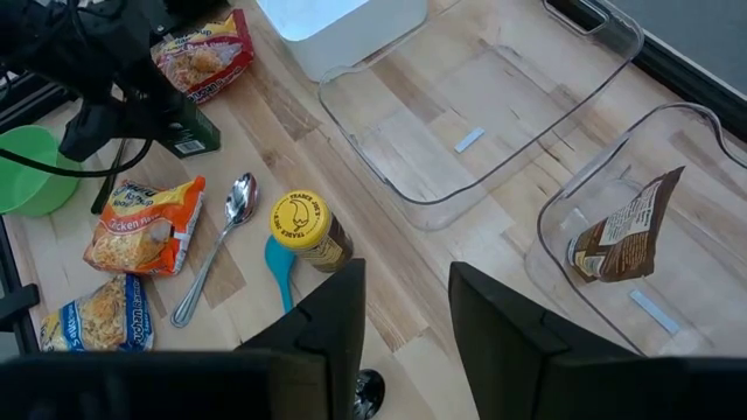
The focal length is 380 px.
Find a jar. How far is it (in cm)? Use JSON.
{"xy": [307, 229], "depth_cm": 29.9}
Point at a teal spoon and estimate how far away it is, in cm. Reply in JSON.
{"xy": [278, 257], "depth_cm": 39.7}
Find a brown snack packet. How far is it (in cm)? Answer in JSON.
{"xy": [613, 250], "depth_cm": 29.1}
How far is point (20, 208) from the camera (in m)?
0.443
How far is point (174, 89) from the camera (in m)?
0.399
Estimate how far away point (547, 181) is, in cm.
39.5
